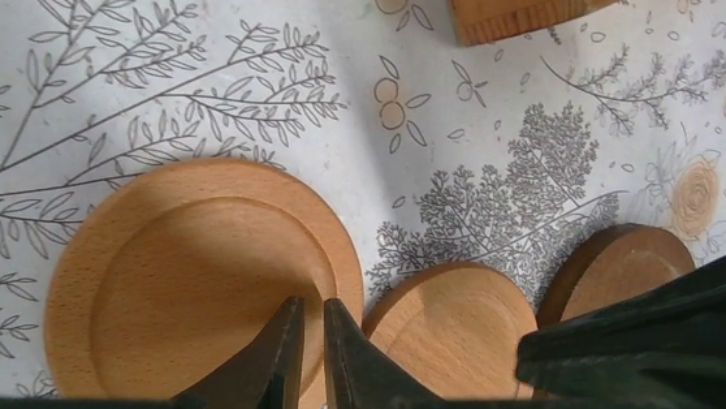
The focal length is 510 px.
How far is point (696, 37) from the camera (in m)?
0.23
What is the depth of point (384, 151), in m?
0.16
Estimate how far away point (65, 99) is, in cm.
12.1
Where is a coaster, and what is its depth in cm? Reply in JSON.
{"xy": [171, 278], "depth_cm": 13.3}
